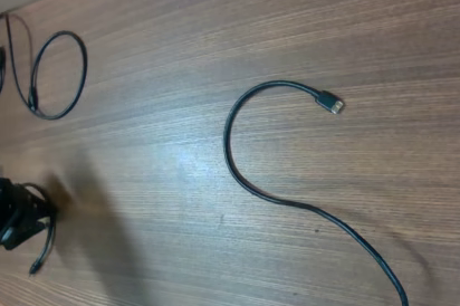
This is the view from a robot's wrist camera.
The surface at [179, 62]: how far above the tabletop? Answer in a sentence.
It's 0.0 cm up.
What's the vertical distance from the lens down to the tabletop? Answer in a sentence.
It's 38.8 cm up.
